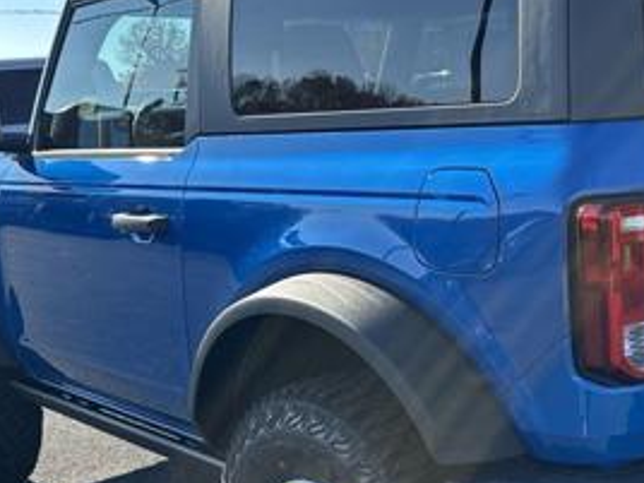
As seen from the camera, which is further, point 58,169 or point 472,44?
point 58,169

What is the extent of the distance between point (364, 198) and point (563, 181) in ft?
1.69

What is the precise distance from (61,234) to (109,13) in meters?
0.74

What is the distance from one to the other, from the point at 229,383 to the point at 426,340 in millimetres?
801

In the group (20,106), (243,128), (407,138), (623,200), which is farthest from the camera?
(20,106)

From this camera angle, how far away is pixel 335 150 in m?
2.46

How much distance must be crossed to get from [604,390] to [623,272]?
223mm

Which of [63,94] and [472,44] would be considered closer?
[472,44]

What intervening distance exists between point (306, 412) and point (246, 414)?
14.7 inches

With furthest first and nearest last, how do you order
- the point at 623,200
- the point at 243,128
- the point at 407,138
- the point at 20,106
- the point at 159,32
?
the point at 20,106, the point at 159,32, the point at 243,128, the point at 407,138, the point at 623,200

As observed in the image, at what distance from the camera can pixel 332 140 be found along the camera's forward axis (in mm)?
2493

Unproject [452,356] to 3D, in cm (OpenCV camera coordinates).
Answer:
(26, 23, 209)

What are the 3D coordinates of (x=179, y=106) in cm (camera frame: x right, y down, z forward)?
(-39, -38, 311)

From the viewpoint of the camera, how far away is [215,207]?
2.77 m

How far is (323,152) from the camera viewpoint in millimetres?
2493

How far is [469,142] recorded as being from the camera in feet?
6.95

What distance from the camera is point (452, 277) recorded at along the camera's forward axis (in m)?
2.09

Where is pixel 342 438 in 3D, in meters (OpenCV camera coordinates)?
(0.04, 0.42, 2.26)

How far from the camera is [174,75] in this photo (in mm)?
3176

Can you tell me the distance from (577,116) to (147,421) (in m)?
1.90

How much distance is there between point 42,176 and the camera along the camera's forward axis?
364cm

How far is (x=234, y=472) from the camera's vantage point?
2.58 m

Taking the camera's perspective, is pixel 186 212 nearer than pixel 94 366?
Yes
